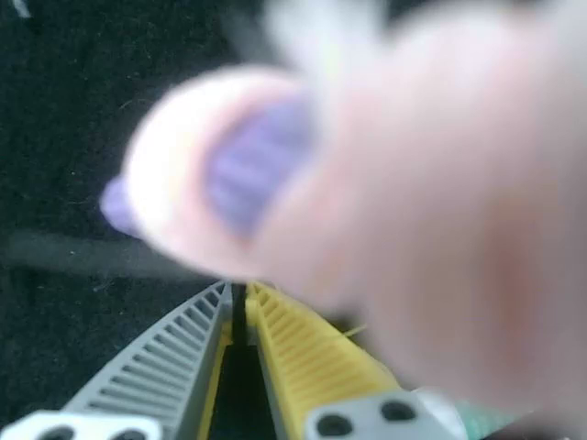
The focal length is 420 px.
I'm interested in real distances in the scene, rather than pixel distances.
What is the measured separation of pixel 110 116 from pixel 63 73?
20 mm

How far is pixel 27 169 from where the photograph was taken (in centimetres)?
13.6

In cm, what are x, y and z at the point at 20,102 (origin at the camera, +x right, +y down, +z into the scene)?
(-8.5, -3.6, 13.5)

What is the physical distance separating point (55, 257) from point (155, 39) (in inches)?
3.13

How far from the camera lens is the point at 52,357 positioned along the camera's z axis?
135 mm

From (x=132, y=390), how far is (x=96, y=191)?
0.072 meters

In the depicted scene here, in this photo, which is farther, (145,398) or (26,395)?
(26,395)

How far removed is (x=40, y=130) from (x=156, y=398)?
96mm

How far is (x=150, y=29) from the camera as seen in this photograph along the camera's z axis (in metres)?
0.142

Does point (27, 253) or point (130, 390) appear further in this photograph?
point (27, 253)

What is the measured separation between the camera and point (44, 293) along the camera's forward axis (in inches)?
5.35

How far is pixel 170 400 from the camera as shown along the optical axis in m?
0.093

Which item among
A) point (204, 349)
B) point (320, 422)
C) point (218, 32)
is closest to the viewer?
point (320, 422)

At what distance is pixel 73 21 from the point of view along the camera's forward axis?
5.43 inches

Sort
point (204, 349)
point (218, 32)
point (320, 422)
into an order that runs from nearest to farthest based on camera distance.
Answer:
1. point (320, 422)
2. point (204, 349)
3. point (218, 32)

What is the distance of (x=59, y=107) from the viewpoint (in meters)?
0.137

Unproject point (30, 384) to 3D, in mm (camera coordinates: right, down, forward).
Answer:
(-81, 54, 133)

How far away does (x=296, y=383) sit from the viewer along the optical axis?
0.329ft

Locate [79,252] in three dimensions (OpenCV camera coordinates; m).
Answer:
(-0.068, 0.012, 0.139)

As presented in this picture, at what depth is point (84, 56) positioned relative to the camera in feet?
0.454

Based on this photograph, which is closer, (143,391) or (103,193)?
(143,391)

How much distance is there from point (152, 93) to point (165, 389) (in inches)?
3.72
